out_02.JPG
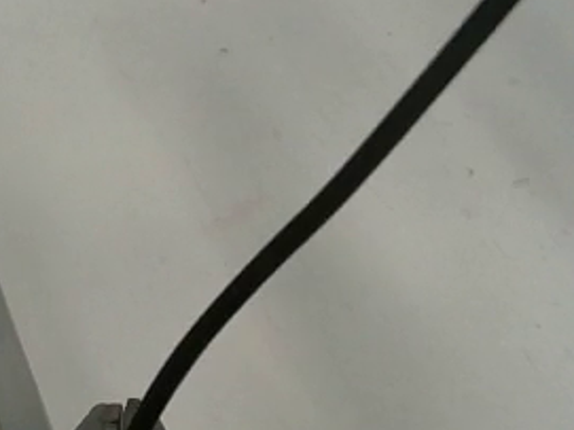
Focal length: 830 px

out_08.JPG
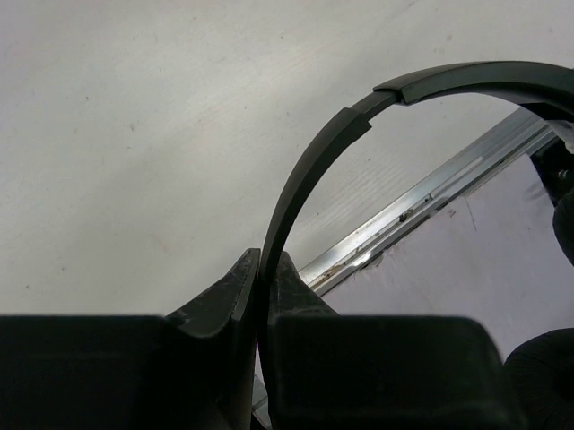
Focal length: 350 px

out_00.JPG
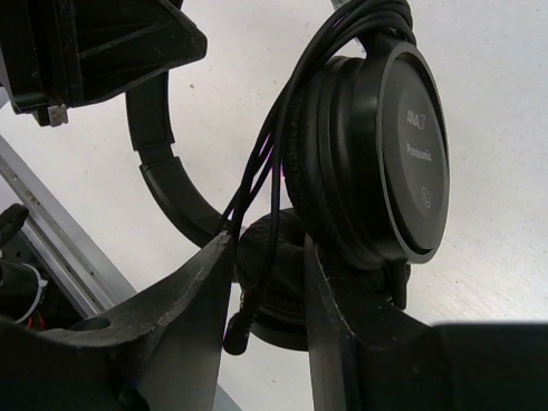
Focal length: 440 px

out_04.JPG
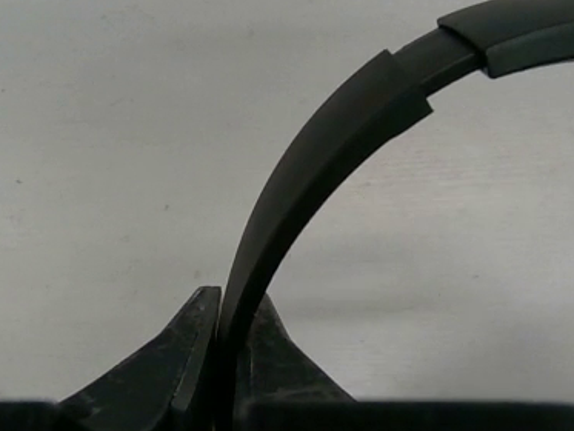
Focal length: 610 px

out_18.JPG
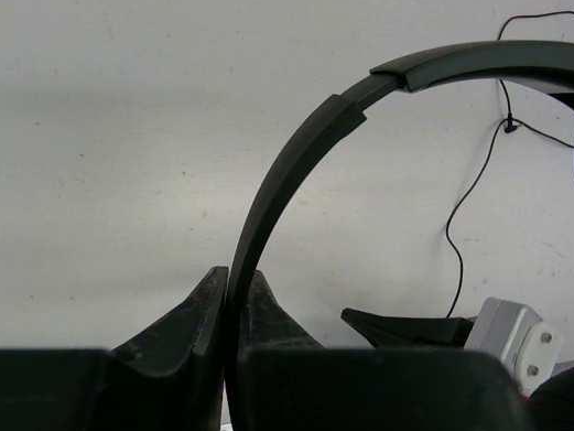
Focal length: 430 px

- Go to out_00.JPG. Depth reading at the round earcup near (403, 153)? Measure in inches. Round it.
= 5
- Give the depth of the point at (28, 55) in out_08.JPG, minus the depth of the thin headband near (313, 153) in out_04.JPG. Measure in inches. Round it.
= 8
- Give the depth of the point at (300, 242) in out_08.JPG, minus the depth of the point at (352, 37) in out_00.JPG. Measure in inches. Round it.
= 9
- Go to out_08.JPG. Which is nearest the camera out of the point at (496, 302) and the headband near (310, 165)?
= headband near (310, 165)
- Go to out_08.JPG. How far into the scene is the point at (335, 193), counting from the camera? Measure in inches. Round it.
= 14
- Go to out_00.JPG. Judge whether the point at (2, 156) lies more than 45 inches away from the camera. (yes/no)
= no
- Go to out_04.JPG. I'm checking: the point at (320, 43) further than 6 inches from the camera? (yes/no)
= yes
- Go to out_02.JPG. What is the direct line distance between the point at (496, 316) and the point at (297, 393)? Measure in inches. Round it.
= 3
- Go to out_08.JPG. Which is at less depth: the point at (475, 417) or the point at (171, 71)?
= point at (475, 417)
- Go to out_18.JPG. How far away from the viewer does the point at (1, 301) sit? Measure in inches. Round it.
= 14
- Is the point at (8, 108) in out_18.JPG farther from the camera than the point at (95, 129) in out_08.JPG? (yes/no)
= yes
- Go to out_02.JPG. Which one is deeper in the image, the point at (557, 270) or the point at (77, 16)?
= point at (77, 16)
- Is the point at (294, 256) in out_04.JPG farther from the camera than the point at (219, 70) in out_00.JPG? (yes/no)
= no
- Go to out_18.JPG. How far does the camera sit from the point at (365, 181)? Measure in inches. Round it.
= 19
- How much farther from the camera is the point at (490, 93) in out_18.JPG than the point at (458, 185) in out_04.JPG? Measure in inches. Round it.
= 7
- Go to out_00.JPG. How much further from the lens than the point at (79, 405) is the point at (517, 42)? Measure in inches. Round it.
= 14
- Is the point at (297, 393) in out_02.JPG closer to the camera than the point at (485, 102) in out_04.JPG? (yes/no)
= yes
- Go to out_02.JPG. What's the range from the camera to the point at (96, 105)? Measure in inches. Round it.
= 15
